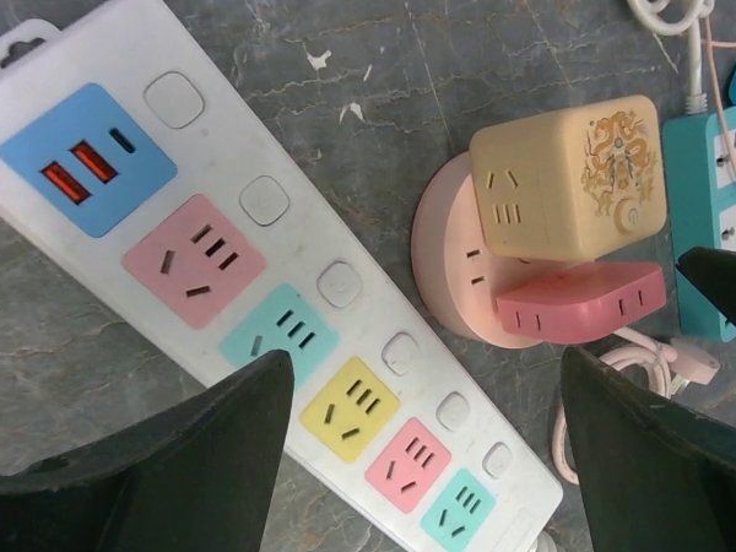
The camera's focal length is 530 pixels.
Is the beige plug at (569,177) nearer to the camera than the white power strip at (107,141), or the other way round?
The white power strip is in front.

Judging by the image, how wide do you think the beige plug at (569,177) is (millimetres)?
Just about 75 mm.

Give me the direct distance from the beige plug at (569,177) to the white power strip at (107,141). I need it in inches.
Best guess: 5.9 in.

